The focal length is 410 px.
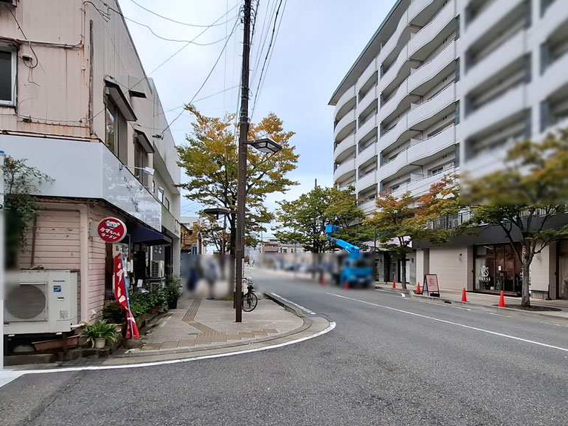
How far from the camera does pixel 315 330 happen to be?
1056 cm

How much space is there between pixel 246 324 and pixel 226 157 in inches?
378

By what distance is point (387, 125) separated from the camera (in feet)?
13.6

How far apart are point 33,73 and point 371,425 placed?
880 centimetres

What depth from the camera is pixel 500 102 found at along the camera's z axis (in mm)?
1094

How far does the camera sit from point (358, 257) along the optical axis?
96.6ft

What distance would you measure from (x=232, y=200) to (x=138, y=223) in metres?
7.99

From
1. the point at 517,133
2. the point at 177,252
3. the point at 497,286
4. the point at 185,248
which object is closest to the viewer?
the point at 517,133

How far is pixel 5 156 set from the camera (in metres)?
7.97

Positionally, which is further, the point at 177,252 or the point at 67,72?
the point at 177,252

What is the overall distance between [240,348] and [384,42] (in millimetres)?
6910

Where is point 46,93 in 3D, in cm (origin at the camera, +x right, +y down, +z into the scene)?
(-448, -219, 878)

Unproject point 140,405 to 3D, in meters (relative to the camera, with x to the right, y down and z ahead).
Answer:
(-1.72, 2.34, 4.93)

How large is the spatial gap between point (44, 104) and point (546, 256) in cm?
1654

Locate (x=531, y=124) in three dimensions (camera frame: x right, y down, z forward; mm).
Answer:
(586, -206, 957)

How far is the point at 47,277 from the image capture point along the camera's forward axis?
7.63 meters

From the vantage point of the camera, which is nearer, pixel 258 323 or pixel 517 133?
pixel 517 133

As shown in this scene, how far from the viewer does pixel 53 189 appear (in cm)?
821

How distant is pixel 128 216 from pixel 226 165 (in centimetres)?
881

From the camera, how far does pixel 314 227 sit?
41.3m

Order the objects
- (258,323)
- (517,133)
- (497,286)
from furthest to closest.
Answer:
1. (497,286)
2. (258,323)
3. (517,133)

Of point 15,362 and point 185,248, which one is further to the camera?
point 185,248

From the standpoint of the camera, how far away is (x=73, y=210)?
8507 mm
